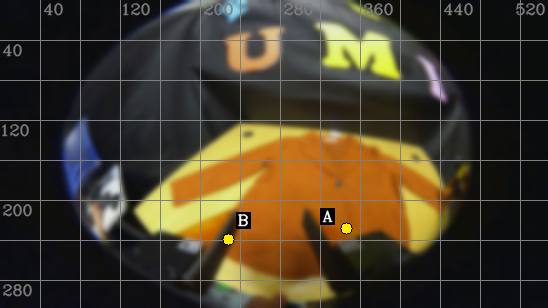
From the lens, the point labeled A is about ninety-two millimetres away.
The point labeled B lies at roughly ninety-seven millimetres from the camera.
